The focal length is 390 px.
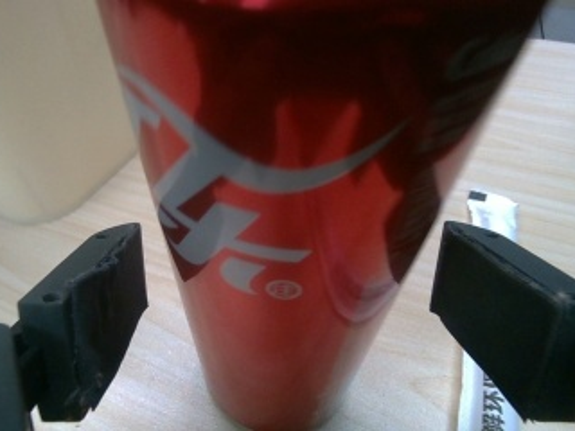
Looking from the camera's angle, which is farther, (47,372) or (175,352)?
(175,352)

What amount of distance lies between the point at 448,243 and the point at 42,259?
17.4 centimetres

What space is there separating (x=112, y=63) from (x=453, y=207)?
0.190 metres

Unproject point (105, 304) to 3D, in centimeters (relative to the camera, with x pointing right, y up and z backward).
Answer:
(-3.6, -1.7, -7.4)

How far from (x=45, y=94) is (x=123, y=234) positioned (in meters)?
0.108

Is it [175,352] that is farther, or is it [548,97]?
[548,97]

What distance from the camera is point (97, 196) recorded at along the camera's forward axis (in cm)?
20.4

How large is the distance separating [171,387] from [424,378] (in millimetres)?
96

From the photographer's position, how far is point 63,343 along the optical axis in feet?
0.199

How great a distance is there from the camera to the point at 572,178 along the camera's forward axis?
239 mm

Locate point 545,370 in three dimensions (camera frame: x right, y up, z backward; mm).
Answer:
(43, -26, -69)

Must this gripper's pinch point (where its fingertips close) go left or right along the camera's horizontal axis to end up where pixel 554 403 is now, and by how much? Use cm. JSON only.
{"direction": "right", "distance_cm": 4.7}

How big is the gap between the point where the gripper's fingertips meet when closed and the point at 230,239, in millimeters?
61

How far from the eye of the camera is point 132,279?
0.284ft

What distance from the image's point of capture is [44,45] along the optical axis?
14.5cm

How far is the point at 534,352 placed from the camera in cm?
7.1

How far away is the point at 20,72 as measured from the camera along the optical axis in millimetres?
142

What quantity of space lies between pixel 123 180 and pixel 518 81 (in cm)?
29.7

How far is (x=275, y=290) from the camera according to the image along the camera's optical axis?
0.213ft

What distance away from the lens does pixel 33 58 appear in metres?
0.143

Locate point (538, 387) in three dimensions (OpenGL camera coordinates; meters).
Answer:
(0.043, -0.029, -0.071)

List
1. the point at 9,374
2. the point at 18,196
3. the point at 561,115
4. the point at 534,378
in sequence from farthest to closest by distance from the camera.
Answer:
1. the point at 561,115
2. the point at 18,196
3. the point at 534,378
4. the point at 9,374

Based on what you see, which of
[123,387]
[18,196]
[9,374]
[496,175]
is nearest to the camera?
[9,374]

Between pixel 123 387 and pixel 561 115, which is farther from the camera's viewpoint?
pixel 561 115

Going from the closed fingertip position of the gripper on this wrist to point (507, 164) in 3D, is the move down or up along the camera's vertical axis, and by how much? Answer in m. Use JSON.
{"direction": "up", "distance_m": 0.037}

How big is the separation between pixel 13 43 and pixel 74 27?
1.11 inches

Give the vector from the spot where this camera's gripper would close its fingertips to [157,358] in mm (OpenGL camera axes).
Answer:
(-50, -50, -37)
